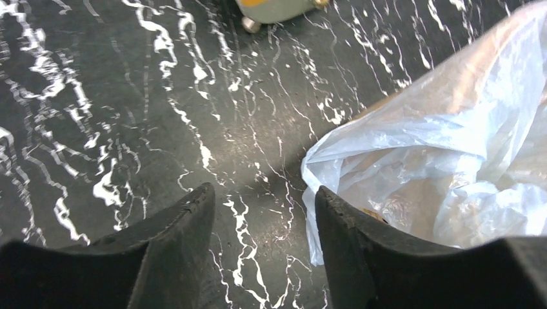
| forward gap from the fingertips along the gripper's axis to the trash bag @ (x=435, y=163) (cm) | 1.1 |
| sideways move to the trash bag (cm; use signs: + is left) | -9.3 |
